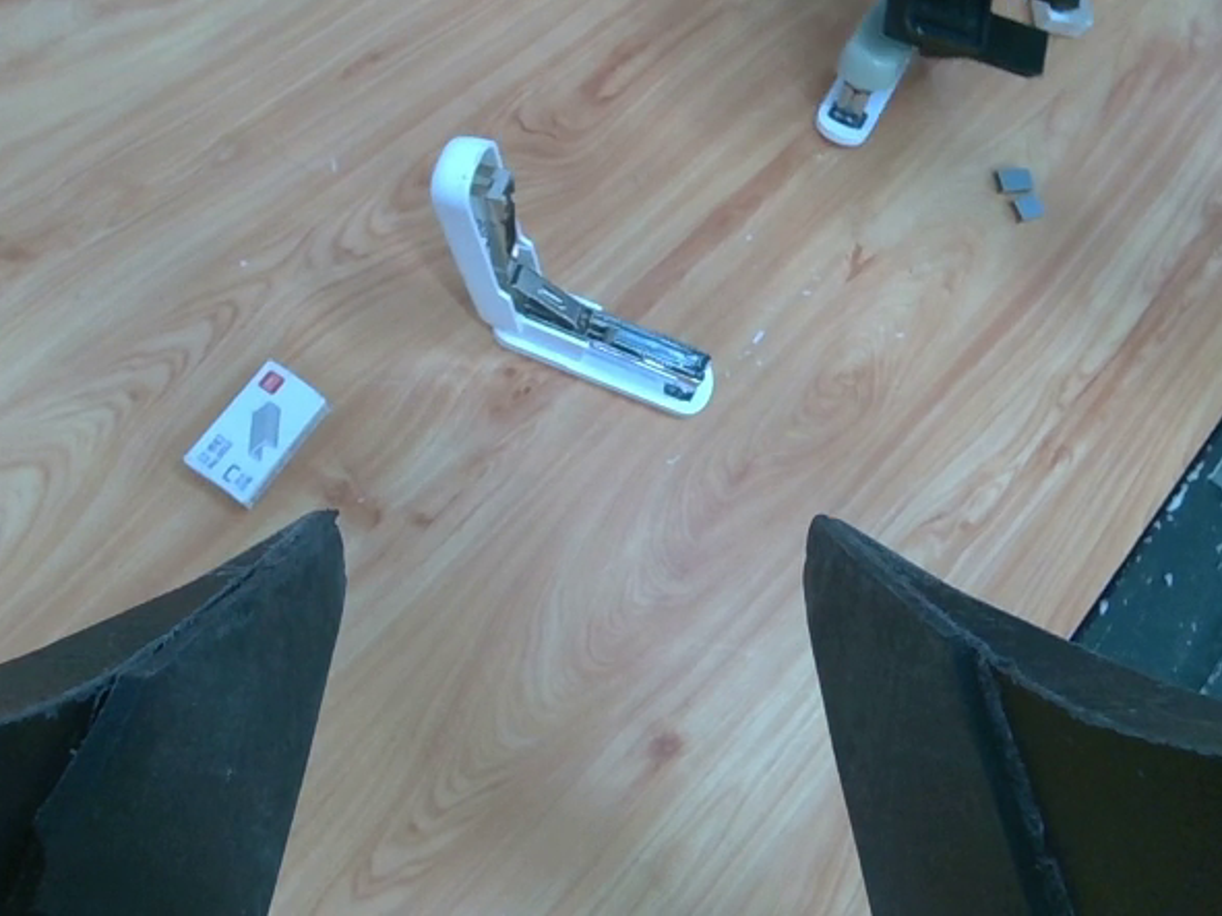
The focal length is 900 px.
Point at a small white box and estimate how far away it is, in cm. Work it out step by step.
Position in the image: (263, 424)
Edges: (216, 485), (298, 378)
Size in the image = sqrt((298 - 216)^2 + (485 - 378)^2) = 135 px
True size: about 5.3 cm
Distance = focal length * true size / size in the image = 900 * 5.3 / 135 = 35.3 cm
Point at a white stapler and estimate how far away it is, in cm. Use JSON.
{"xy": [555, 327], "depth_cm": 39.0}
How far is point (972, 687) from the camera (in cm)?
8.7
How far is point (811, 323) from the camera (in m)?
0.451
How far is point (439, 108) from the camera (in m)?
0.439
